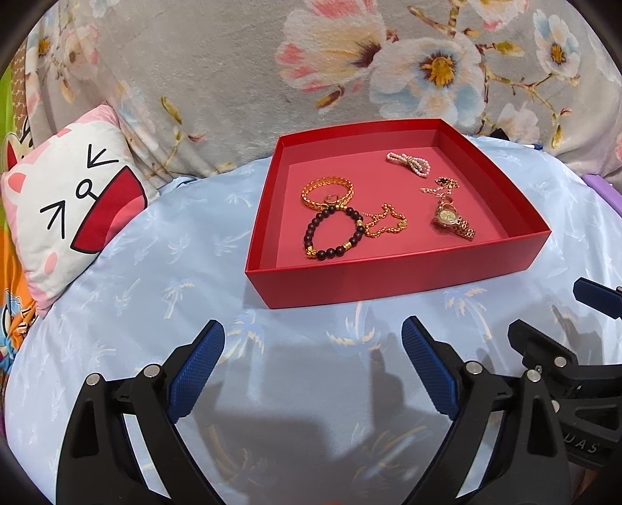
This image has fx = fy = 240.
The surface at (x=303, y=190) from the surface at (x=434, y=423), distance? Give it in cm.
Estimated: 25.8 cm.
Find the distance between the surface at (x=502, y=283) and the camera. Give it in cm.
I'd estimate 15.1 cm.
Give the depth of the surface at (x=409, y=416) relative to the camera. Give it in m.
Looks like 0.103 m.
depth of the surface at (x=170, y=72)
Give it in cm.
27.4 cm from the camera.
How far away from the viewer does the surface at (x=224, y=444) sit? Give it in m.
I'd estimate 0.102 m.
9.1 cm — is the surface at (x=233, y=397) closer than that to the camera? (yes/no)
No.
